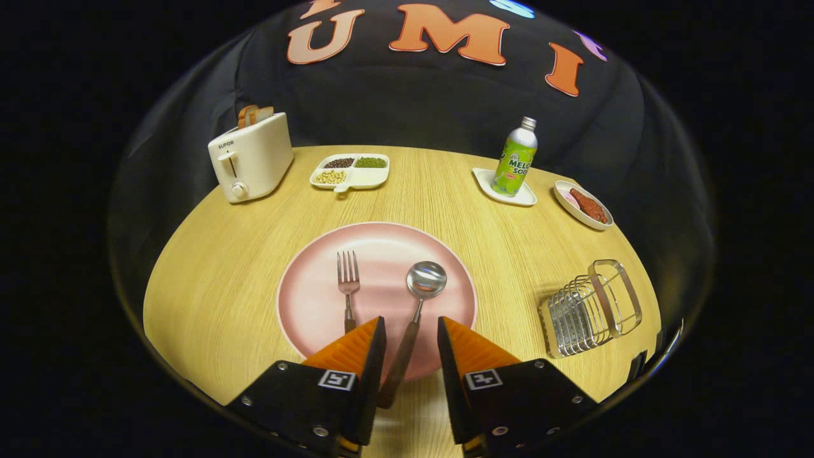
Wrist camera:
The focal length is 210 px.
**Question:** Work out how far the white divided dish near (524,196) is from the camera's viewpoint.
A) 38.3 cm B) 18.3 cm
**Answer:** A

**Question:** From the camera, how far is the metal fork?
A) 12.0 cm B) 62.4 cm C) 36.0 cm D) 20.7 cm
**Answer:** D

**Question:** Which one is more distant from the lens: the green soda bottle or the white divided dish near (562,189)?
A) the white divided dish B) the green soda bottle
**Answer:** A

